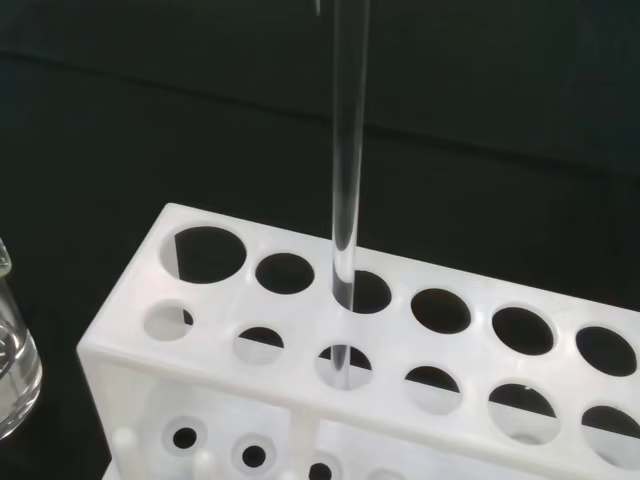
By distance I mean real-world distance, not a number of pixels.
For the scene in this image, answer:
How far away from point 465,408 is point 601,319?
0.220 ft

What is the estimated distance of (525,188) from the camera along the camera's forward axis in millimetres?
403

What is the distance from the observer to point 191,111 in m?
0.43

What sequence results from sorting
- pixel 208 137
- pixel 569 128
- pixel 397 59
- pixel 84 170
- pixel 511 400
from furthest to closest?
1. pixel 397 59
2. pixel 569 128
3. pixel 208 137
4. pixel 84 170
5. pixel 511 400

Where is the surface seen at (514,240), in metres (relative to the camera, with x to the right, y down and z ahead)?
(0.115, 0.000, 0.368)

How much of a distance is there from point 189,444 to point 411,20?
43.0cm

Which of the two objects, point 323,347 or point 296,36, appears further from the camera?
point 296,36

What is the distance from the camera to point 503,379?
0.645 feet

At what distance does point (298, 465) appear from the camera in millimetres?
211

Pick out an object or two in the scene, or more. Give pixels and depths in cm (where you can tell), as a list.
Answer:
- clear glass rod (349,170)
- white test tube rack (301,371): 19.1 cm

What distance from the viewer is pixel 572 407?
19.2 centimetres

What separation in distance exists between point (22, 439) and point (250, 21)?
384mm

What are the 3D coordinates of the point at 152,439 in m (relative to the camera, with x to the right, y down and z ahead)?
(-0.070, 0.082, 0.254)

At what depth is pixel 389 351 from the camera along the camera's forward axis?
0.20m

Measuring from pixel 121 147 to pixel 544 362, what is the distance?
0.30 metres

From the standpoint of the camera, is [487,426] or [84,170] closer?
[487,426]

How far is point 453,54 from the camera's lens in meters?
0.52

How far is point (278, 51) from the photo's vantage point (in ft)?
1.62
